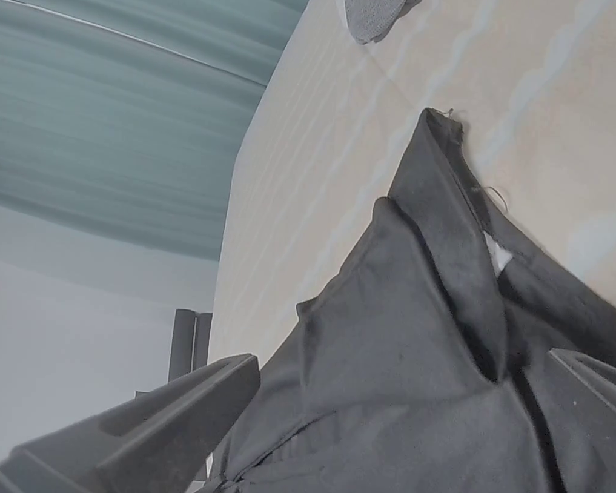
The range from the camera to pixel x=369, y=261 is 8 inches.
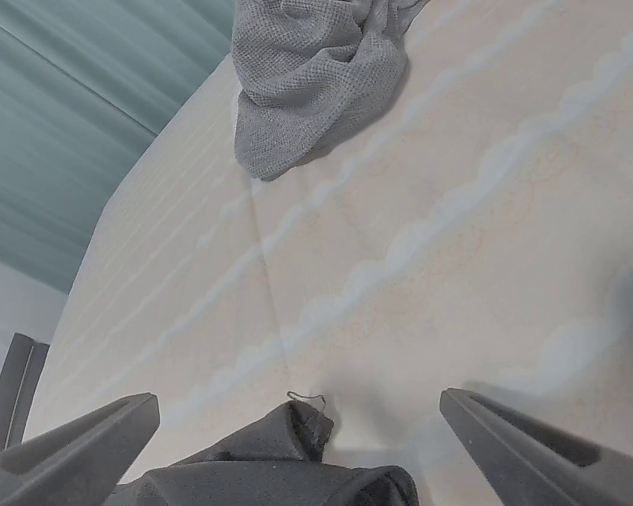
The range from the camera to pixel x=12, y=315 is 62 inches.
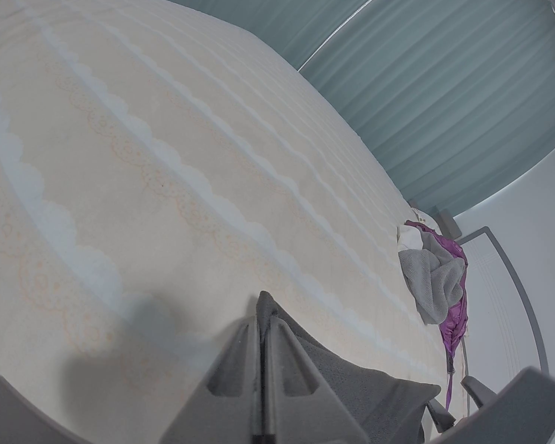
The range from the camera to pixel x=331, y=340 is 5 inches.
